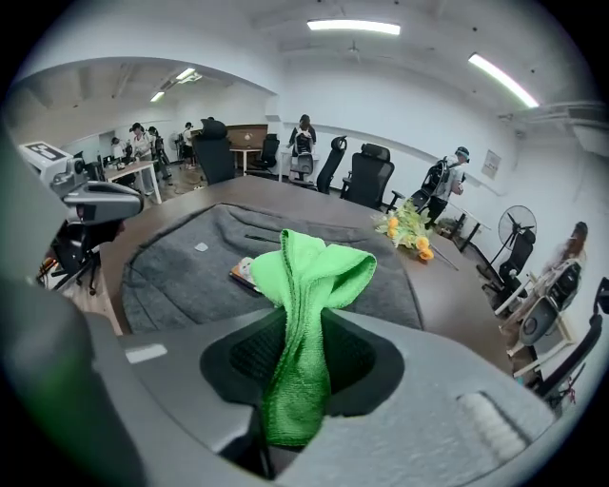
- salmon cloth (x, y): No salmon cloth in this image
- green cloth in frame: Yes
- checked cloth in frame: No
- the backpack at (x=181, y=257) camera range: 0.21 metres
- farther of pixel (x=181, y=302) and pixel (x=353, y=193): Pixel (x=353, y=193)
